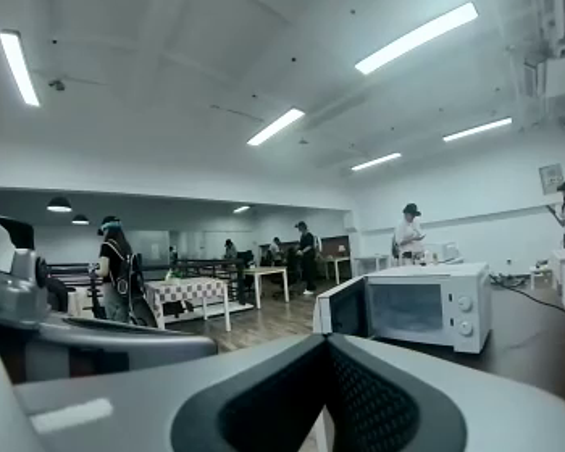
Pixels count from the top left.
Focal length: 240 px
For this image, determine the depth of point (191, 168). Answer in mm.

4474 mm

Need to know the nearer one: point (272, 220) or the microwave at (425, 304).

The microwave at (425, 304)

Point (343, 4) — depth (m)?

2.030 m

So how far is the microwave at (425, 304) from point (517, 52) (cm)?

325.6 cm

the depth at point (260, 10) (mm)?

2217 mm

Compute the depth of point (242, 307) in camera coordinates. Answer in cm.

467.4 cm

